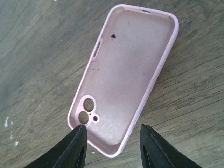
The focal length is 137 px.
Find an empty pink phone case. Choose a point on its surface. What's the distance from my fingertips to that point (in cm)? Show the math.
Where the fingertips would meet: at (113, 133), depth ~ 9.5 cm
Empty pink phone case: at (127, 73), depth ~ 14.3 cm
Ahead = object depth - fingertip depth = 14.3 - 9.5 = 4.8 cm
Right of the fingertips ~ 1.6 cm
Down from the fingertips ~ -4.5 cm
Straight-line distance = sqrt(ahead**2 + right**2 + down**2) = sqrt(4.8**2 + 1.6**2 + (-4.5)**2) = 6.8 cm
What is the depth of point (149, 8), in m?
0.143
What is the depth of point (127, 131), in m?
0.134
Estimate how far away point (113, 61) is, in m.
0.151
